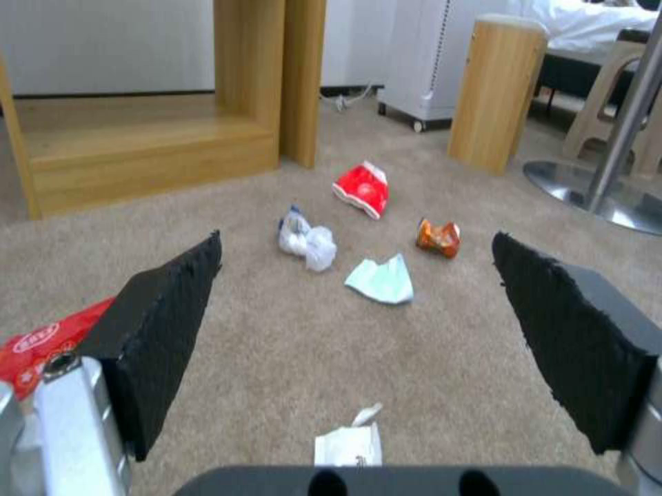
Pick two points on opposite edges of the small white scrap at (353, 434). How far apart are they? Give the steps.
Real size ~ 7.4 cm
Edges: (319, 435), (380, 434)
Size in pixels = sqrt((380 - 319)**2 + (435 - 434)**2) = 61 px
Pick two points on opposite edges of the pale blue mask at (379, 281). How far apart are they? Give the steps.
Real size ~ 11.7 cm
Edges: (348, 286), (410, 277)
Size in pixels = sqrt((410 - 348)**2 + (286 - 277)**2) = 63 px
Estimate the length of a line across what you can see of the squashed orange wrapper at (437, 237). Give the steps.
Real size ~ 10.1 cm
Edges: (416, 234), (461, 242)
Size in pixels = sqrt((461 - 416)**2 + (242 - 234)**2) = 46 px
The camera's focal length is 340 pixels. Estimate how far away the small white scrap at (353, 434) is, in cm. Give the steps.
Distance from the camera = focal length * real size / size in pixels = 340 * 7.4 / 61 = 41.2 cm
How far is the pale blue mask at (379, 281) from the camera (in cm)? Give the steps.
Distance from the camera = focal length * real size / size in pixels = 340 * 11.7 / 63 = 63.1 cm
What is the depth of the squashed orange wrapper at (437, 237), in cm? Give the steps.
Distance from the camera = focal length * real size / size in pixels = 340 * 10.1 / 46 = 74.7 cm
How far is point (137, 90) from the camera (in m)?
1.230
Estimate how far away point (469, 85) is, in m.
1.264
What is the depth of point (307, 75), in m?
0.949
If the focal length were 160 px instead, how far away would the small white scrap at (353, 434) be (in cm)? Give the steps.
Distance from the camera = focal length * real size / size in pixels = 160 * 7.4 / 61 = 19.4 cm
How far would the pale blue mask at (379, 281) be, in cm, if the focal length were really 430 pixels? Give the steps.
Distance from the camera = focal length * real size / size in pixels = 430 * 11.7 / 63 = 79.9 cm
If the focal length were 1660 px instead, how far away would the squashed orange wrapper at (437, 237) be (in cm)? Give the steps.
Distance from the camera = focal length * real size / size in pixels = 1660 * 10.1 / 46 = 364.5 cm
